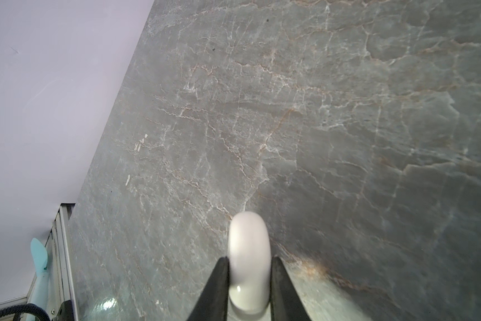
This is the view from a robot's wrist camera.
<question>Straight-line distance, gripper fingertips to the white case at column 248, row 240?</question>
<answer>16 mm</answer>
